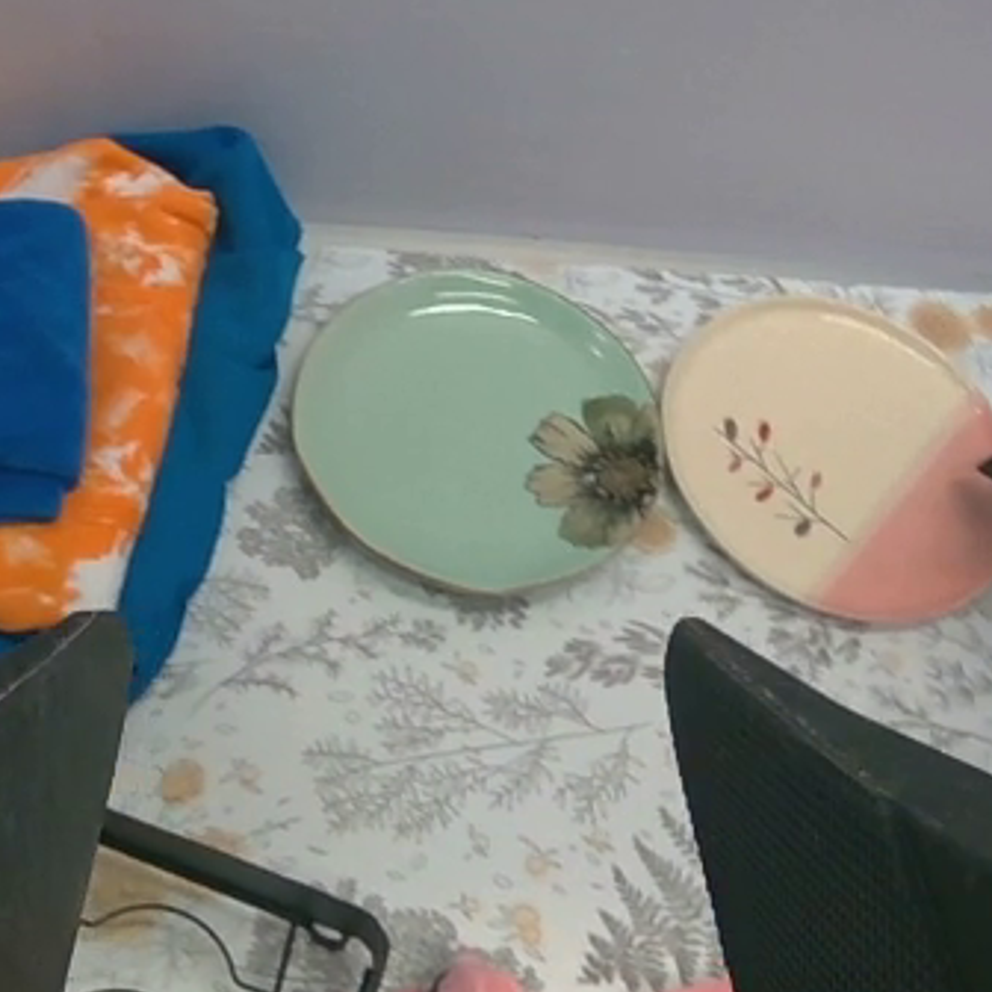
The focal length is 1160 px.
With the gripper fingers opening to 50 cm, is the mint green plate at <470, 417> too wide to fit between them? No.
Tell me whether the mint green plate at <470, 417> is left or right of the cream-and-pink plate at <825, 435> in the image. left
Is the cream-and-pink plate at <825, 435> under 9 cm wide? No.
